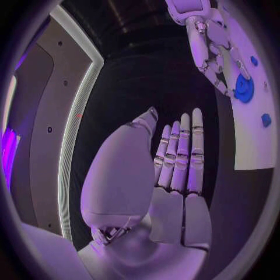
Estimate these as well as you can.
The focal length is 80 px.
Which lies at the greater depth: the spot at (89, 83) or the spot at (93, 135)?
The spot at (89, 83).
Camera-to-spot at (84, 132) range?
84.6 cm.
Is the distance from the camera to the spot at (162, 77) smaller than the distance from the camera to the spot at (106, 87)?
Yes.
how far is the spot at (162, 77) from the spot at (84, 132) in real life
103.7 cm.
Need the camera-distance difference: the spot at (100, 67) minus the spot at (131, 114).
42.3 cm.
how far is the spot at (131, 114) from the spot at (100, 67) in real life
119.4 cm.
